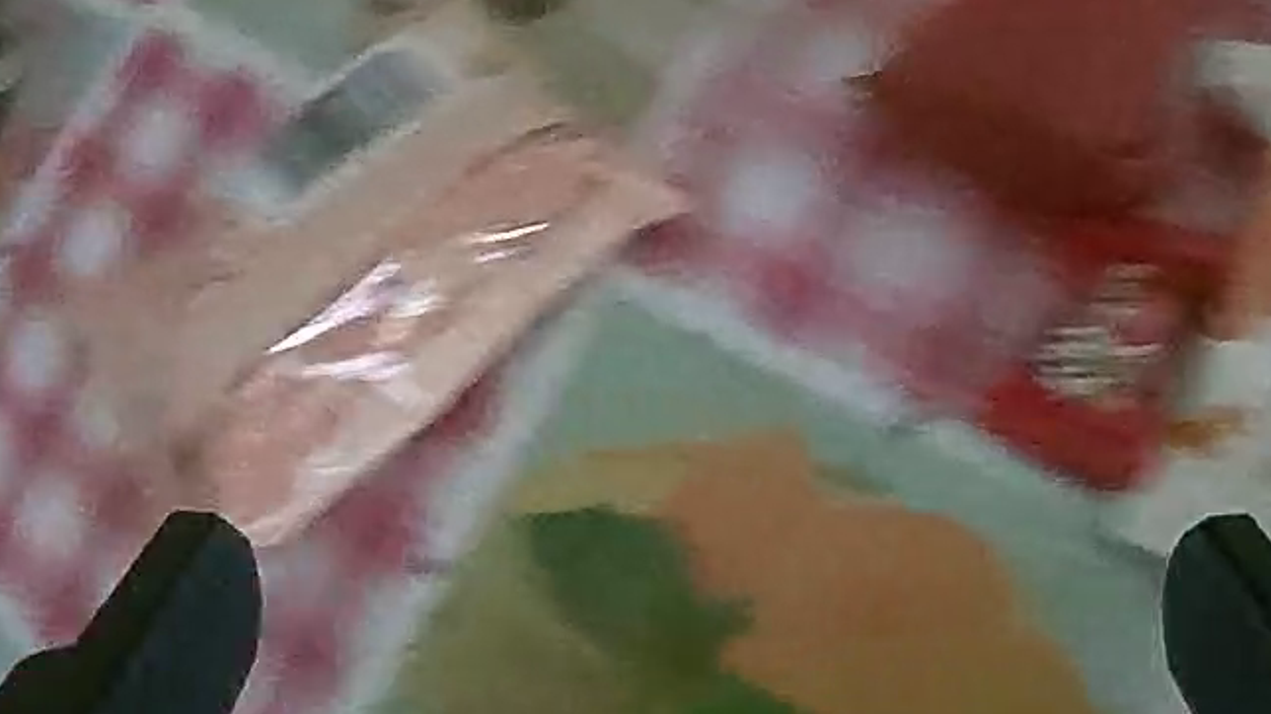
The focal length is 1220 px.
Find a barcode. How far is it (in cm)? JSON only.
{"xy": [385, 81], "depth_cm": 19.8}
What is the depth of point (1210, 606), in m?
0.098
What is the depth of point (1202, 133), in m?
0.190
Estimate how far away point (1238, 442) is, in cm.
16.5
